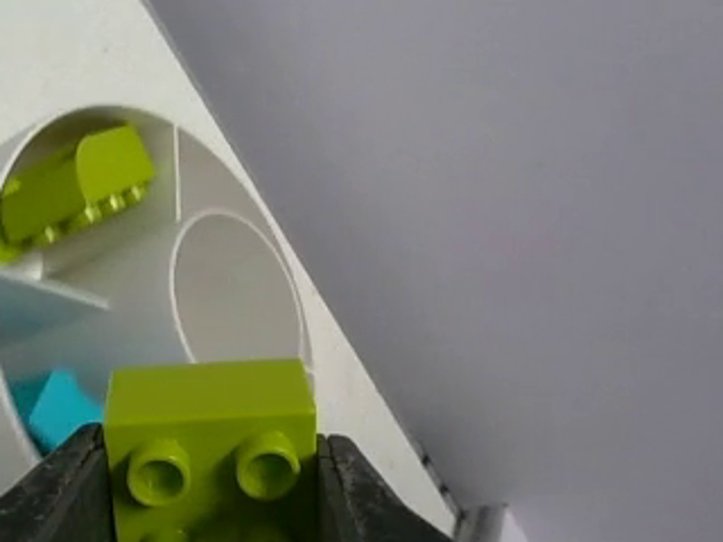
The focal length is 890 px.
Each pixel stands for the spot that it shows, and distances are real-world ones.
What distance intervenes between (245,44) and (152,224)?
0.277 m

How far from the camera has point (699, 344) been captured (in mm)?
568

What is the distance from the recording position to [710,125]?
0.496 meters

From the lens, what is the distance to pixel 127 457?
12.7 centimetres

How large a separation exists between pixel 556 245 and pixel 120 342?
1.190ft

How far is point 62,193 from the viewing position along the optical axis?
0.253m

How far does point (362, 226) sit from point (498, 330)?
0.372 ft

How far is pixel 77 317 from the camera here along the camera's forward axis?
9.57 inches

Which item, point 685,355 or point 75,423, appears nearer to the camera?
point 75,423

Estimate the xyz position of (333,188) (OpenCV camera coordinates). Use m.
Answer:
(-0.019, -0.051, 0.564)

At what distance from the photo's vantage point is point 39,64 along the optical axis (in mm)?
388

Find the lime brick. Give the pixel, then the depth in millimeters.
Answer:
(211,475), 129 millimeters

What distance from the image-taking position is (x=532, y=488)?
2.184 feet

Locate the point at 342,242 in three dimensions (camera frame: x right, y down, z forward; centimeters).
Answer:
(-1.4, -1.8, 58.5)

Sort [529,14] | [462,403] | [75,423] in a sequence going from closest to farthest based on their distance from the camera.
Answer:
[75,423] < [529,14] < [462,403]

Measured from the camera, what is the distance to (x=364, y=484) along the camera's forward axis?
115mm

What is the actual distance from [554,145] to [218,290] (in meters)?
0.290

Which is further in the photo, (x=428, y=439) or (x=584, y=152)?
(x=428, y=439)
